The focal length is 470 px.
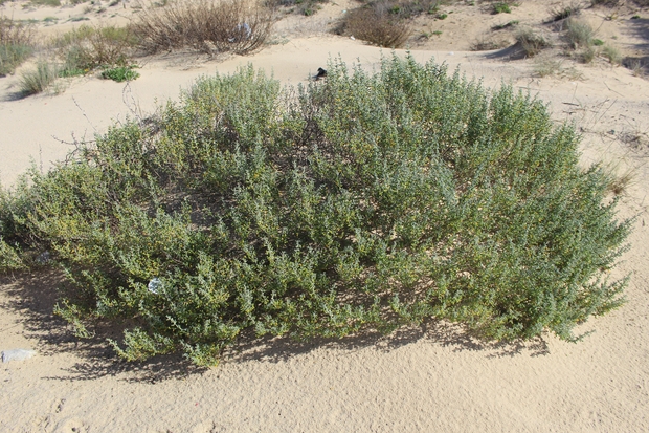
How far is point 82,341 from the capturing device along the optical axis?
12.3ft

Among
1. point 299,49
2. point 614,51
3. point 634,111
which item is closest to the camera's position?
point 634,111

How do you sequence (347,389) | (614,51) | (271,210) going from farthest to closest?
(614,51)
(271,210)
(347,389)

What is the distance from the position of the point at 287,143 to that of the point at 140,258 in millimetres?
1851

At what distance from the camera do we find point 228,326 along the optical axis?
3.22 m

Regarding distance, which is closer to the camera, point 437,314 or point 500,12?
point 437,314

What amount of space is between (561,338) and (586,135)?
414cm

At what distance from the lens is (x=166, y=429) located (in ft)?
9.96

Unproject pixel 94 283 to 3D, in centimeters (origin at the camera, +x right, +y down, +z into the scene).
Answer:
(-182, 53, 370)

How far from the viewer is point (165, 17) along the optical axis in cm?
1120

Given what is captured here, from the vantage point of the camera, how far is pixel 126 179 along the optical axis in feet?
15.5

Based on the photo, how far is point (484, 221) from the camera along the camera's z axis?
3.70 meters

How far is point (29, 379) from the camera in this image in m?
3.43

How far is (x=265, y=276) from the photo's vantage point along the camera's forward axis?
3486 mm

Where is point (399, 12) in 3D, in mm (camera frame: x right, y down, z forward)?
(2679, -7320, 16899)

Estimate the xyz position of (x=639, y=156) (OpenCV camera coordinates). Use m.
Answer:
(3.98, -0.75, 5.99)

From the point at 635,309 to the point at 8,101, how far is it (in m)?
9.98

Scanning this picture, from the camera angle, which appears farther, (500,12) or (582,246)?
(500,12)

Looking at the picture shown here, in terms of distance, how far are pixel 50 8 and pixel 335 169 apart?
27.2 metres

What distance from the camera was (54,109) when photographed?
7.86m

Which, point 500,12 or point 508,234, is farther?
point 500,12

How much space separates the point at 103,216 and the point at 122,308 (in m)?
1.20

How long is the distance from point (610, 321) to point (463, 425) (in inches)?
66.3
